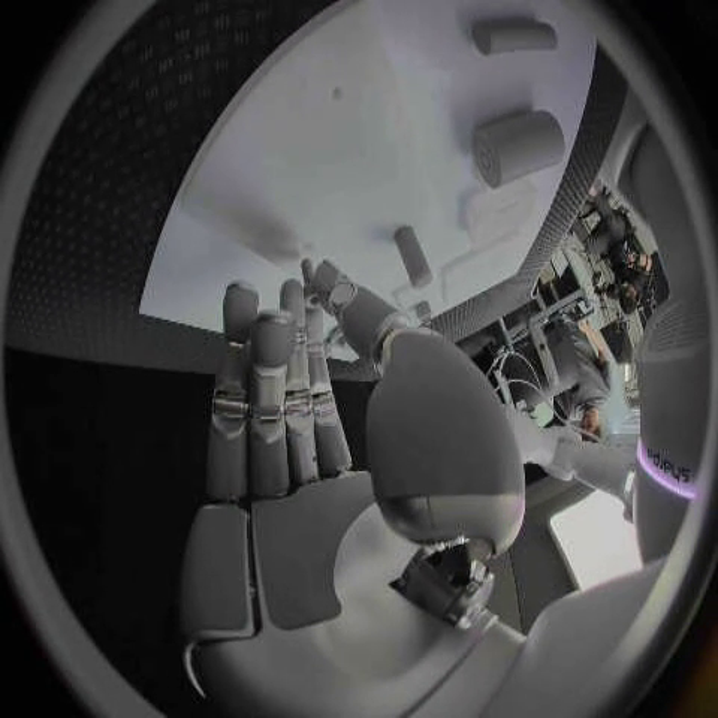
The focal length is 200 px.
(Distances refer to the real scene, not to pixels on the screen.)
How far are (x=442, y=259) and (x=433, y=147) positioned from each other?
125 millimetres

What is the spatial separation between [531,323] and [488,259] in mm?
1104

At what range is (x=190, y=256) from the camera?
0.331 feet

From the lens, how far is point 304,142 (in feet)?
0.233

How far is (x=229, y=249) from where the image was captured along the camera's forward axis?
112 mm

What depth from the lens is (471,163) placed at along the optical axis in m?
0.104

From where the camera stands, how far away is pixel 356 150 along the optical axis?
0.269ft

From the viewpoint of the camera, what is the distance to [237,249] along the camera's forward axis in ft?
0.374

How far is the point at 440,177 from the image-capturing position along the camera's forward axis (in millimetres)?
113

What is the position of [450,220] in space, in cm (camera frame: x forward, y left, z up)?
(15.3, -8.5, 9.7)

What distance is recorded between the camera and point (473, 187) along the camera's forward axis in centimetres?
12.4

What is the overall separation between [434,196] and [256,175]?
0.402ft

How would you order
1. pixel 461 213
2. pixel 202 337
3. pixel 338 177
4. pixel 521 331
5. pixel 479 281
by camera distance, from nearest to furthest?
pixel 338 177 → pixel 461 213 → pixel 202 337 → pixel 479 281 → pixel 521 331

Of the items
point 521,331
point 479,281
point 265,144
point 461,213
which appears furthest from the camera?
point 521,331

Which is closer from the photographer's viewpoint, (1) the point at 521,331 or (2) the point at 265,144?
(2) the point at 265,144

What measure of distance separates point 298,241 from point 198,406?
0.258 meters

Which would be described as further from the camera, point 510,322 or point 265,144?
point 510,322

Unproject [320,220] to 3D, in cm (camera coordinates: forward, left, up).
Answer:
(11.4, 2.2, 6.8)

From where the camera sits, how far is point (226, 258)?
11.6 cm

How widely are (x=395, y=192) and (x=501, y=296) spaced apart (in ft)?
1.461

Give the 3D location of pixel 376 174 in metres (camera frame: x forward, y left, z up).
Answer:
(0.097, -0.012, 0.083)

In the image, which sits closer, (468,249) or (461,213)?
(461,213)

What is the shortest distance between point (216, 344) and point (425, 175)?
0.852ft
